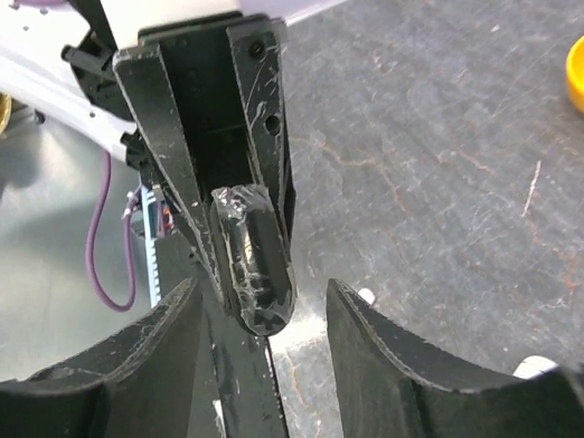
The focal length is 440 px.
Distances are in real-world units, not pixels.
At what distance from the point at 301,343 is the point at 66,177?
43.5 cm

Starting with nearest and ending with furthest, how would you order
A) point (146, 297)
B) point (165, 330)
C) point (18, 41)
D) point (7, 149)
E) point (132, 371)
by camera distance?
1. point (132, 371)
2. point (165, 330)
3. point (18, 41)
4. point (146, 297)
5. point (7, 149)

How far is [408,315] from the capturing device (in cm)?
44.1

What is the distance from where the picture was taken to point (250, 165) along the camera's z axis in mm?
237

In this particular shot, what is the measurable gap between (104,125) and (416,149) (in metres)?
0.344

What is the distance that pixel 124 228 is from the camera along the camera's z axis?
0.561 meters

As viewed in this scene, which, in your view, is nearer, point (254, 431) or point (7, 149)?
point (254, 431)

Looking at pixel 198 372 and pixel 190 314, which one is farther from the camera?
pixel 198 372

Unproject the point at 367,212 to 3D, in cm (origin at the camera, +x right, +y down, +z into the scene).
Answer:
(8.5, -0.7, 50.0)

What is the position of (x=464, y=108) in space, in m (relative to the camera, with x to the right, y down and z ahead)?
(0.204, -0.130, 0.529)

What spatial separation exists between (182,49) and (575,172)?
1.437 feet

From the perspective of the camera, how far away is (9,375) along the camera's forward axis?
1.687 ft

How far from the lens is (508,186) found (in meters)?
0.476

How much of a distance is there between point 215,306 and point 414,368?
17.08 inches

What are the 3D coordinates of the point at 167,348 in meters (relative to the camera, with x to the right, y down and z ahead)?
(-0.027, 0.028, 0.091)

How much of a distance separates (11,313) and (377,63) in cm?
58.8

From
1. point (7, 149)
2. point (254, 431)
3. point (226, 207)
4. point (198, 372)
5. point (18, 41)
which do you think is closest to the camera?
point (226, 207)

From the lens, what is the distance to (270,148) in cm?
20.2

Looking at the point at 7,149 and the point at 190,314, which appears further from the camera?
the point at 7,149

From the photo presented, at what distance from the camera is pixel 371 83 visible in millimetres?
578

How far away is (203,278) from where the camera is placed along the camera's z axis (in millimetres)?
507

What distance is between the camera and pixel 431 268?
17.99 inches

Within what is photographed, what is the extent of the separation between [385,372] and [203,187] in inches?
5.98
